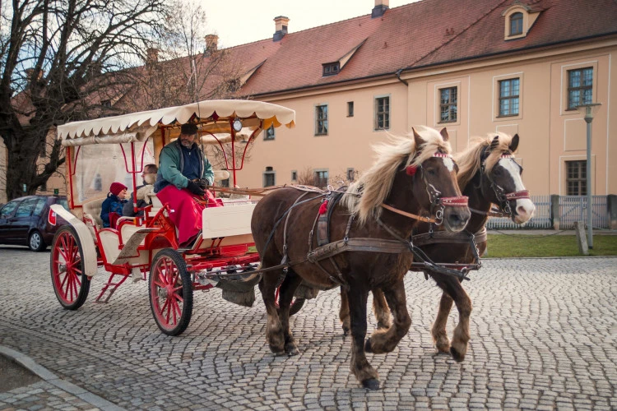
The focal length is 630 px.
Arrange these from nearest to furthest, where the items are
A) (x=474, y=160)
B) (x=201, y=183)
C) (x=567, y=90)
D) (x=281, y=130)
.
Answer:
(x=474, y=160)
(x=201, y=183)
(x=567, y=90)
(x=281, y=130)

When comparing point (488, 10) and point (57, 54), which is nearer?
point (57, 54)

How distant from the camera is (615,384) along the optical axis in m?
4.86

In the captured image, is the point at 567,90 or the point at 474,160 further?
the point at 567,90

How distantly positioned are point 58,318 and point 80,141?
2.32 metres

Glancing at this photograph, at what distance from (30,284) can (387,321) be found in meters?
7.07

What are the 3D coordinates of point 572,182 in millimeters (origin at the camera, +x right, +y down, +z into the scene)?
(10784, -925, 25797)

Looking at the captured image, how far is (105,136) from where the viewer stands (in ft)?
26.2

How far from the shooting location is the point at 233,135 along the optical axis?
8047 mm

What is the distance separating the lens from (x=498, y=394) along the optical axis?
4656 mm

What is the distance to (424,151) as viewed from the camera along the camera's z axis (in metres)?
4.74

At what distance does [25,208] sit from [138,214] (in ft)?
40.2

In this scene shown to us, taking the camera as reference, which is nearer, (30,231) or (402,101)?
(30,231)

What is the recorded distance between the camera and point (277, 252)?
6.28m

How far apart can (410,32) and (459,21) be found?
270cm

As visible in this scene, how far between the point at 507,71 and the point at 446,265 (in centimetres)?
2328

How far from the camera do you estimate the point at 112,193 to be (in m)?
8.62

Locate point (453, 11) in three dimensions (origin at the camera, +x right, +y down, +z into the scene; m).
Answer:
(7.31, -9.80, 31.77)

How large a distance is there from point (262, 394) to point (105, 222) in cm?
455

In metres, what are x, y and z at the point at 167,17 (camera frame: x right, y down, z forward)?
(-4.94, -6.58, 22.06)

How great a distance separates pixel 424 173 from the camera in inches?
186

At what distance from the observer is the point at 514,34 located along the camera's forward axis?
88.6ft

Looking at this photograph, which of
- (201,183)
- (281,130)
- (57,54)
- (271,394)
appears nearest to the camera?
(271,394)
